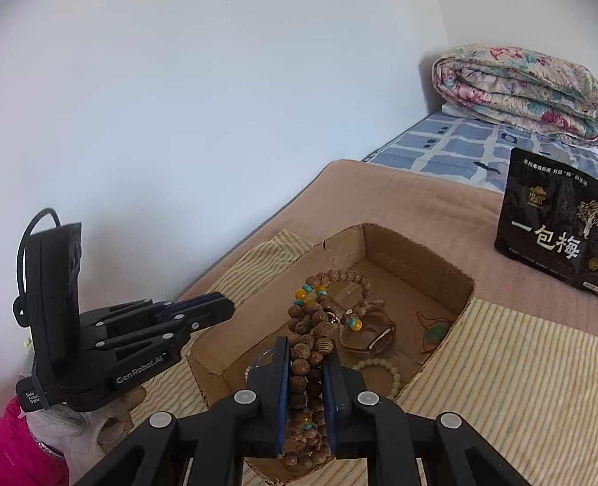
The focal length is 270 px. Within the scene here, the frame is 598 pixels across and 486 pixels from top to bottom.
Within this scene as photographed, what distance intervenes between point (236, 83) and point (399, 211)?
0.355 metres

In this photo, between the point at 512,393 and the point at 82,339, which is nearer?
the point at 82,339

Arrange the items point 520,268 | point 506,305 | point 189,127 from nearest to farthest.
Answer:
point 506,305, point 520,268, point 189,127

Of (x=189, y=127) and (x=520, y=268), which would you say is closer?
(x=520, y=268)

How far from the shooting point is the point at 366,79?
630mm

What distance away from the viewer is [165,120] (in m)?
0.344

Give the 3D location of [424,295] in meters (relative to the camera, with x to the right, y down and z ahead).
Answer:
(0.148, 0.058, 0.294)

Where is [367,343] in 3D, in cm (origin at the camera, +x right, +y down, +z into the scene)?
(7.2, 10.4, 26.7)

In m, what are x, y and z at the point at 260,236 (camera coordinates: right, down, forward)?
(-0.068, -0.011, 0.481)

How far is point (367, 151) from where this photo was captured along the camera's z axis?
71.7 centimetres

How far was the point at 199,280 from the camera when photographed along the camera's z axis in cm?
43.5

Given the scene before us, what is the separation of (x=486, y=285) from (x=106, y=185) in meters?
0.523

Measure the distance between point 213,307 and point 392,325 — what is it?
0.168 meters

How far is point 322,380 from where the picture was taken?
9.4 cm

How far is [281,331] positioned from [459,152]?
640 mm

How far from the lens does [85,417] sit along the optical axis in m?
0.118

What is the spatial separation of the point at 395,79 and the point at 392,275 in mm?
715

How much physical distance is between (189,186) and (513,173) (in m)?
0.468

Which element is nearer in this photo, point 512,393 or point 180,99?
point 512,393

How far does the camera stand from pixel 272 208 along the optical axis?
539 mm

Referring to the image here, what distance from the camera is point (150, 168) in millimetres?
353

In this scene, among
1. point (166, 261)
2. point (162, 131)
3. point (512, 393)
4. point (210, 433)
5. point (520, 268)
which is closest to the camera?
point (210, 433)

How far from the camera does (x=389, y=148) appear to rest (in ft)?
2.370
